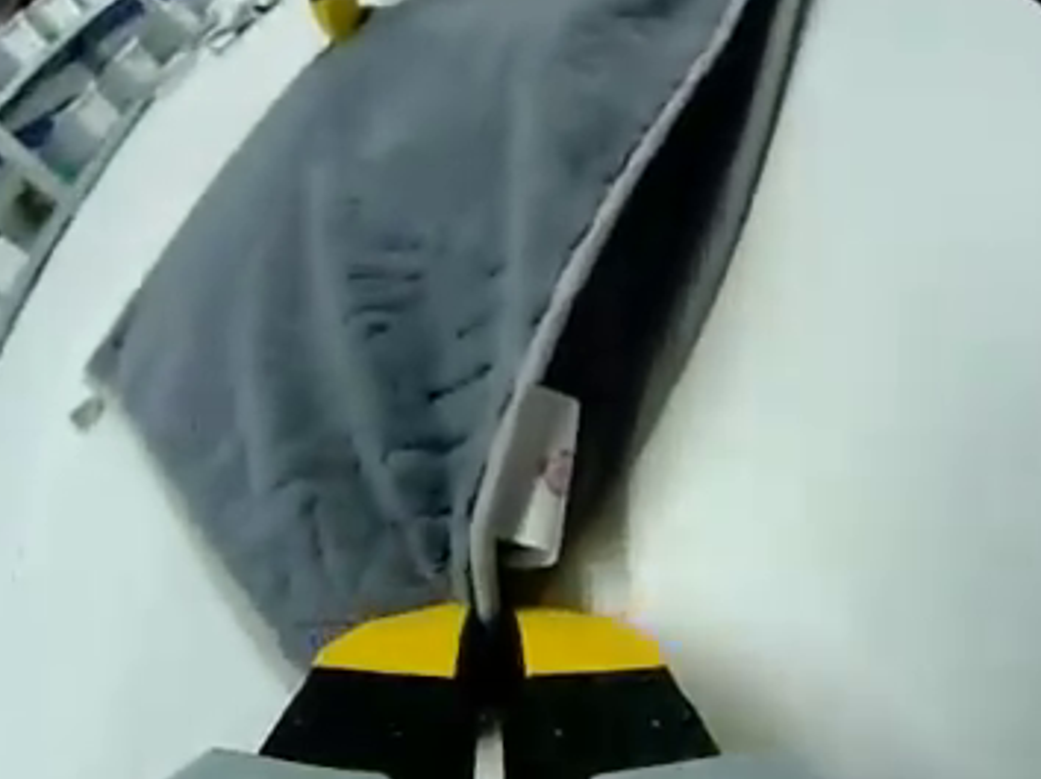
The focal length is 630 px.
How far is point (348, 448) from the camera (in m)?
0.162
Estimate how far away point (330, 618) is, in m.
0.134
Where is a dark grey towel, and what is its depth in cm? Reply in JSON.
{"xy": [474, 260], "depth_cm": 17.9}
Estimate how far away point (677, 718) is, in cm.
6.8
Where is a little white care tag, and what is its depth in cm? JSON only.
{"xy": [539, 468], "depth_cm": 11.6}
